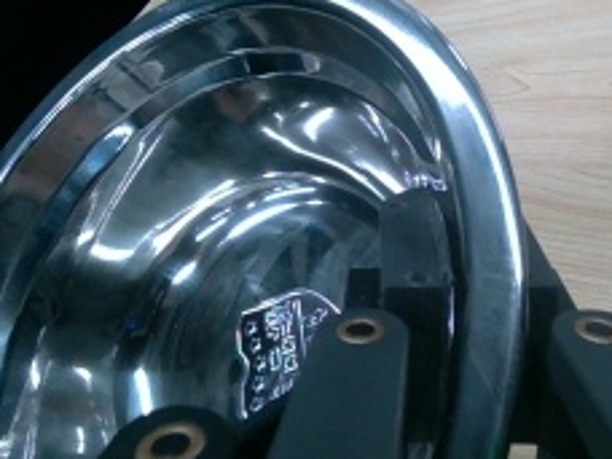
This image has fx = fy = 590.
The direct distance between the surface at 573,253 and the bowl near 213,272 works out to 0.123 metres.
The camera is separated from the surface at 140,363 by 0.165 metres.
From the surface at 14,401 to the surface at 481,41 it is 0.260 metres.
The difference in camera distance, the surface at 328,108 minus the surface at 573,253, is -0.057 metres.
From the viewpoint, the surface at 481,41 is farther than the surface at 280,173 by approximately 0.140 metres.
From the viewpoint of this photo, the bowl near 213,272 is 0.164 metres away.
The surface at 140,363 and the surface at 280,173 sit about 0.063 metres from each other.
